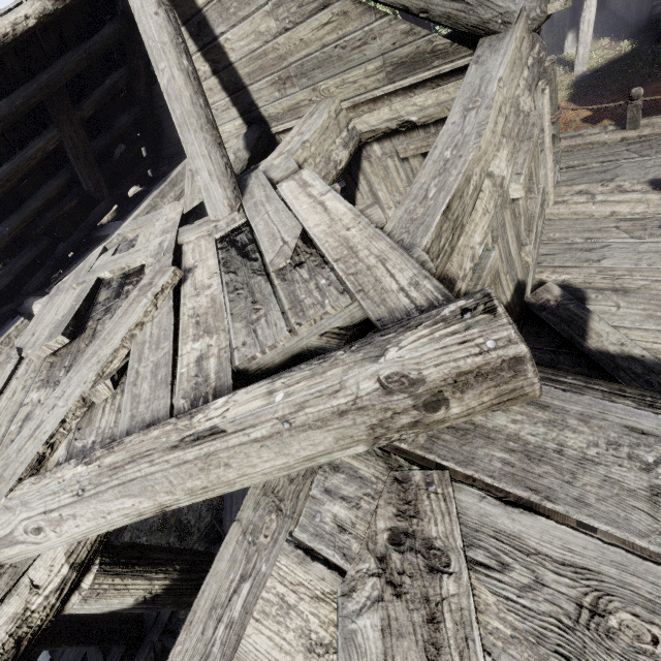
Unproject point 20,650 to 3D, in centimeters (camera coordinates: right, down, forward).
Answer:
(-241, 248, 256)

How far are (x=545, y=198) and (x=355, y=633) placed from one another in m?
6.04

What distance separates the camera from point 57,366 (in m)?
2.98

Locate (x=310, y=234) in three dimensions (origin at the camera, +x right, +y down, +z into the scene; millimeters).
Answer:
(-157, -745, 2578)

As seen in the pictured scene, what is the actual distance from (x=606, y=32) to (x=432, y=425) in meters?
21.6

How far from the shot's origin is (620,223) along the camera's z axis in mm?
5117

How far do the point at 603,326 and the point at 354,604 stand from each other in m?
4.67

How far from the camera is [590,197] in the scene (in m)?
5.53

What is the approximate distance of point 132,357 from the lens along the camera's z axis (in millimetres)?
2369

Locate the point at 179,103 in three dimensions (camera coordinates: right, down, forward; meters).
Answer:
(-1.67, -2.50, 3.64)

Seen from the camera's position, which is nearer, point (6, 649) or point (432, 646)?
point (432, 646)

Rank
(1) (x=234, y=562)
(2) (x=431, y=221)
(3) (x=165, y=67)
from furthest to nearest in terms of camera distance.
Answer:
(3) (x=165, y=67)
(2) (x=431, y=221)
(1) (x=234, y=562)

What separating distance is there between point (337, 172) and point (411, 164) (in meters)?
1.46

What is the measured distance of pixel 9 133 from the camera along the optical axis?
4844 mm

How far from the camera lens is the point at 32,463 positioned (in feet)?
6.56

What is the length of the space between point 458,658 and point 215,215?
383 cm

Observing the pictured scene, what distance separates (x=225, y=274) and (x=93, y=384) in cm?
123

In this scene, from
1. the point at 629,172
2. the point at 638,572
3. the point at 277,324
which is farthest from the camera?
the point at 629,172

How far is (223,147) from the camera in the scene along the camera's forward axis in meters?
3.79

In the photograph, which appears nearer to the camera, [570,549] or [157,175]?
[570,549]

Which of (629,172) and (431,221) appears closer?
(431,221)

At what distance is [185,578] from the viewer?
364cm

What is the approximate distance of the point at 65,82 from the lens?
498 cm
